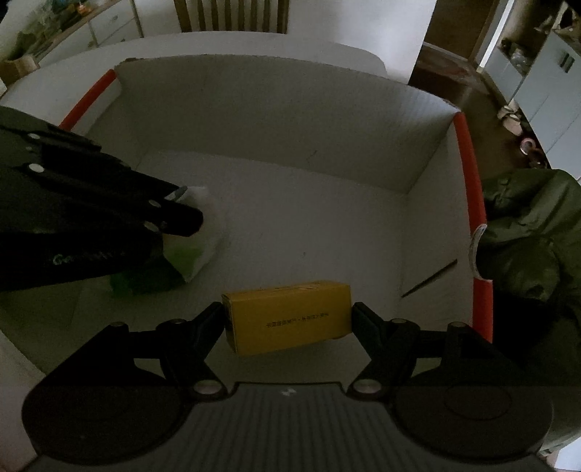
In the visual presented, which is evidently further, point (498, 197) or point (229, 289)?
point (498, 197)

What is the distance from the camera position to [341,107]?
168 mm

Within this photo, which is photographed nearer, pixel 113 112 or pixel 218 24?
pixel 113 112

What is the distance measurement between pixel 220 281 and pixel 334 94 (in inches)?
6.01

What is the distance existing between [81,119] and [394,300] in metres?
0.273

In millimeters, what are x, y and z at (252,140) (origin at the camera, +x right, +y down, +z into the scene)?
(-33, -87, 215)

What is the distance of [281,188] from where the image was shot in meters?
0.222

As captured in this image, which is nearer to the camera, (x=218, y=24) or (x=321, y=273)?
(x=321, y=273)

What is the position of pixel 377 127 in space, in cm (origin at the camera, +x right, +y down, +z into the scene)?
(6.1, -8.3, 17.4)

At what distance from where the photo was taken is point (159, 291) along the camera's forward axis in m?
0.177

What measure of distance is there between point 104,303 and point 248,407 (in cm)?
18.8

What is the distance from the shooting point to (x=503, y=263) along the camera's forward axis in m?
0.396

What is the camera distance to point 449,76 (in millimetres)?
1453

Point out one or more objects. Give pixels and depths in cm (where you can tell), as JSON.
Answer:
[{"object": "dark green jacket", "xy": [527, 236]}, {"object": "white cardboard box", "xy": [272, 119], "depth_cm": 19.3}, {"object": "yellow carton", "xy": [290, 320], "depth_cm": 11.4}]

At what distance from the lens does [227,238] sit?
0.201 metres

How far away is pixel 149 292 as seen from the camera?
17.6 centimetres

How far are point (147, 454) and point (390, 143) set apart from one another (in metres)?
0.212

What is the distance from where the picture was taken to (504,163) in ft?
4.047
